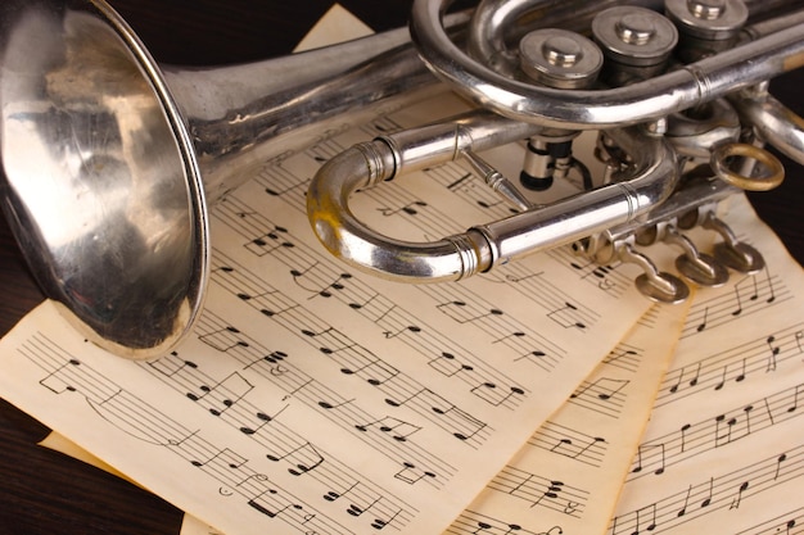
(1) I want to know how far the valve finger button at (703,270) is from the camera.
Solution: approximately 0.603 m
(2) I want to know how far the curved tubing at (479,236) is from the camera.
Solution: approximately 0.538 m
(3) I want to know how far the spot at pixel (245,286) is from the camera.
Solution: approximately 0.588 m
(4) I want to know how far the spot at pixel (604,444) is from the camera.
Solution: approximately 0.560 m
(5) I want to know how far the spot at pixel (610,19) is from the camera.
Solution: approximately 0.581 m
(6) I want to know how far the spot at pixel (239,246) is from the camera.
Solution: approximately 0.599 m
